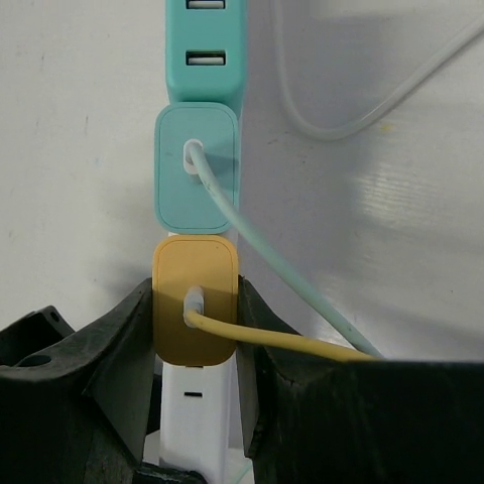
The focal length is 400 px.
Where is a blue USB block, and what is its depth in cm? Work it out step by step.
Pixel: (206, 29)
Edge pixels: (166, 57), (246, 57)
Size in pixels = 246 - 166 = 80 px
Physical size ≈ 2.6 cm
Distance = focal length · physical size / size in pixels = 400 · 2.6 / 80 = 13.0 cm
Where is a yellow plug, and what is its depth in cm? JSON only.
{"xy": [188, 261], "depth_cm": 12.8}
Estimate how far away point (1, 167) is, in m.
0.376
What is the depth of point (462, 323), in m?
0.180
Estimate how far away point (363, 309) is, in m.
0.203
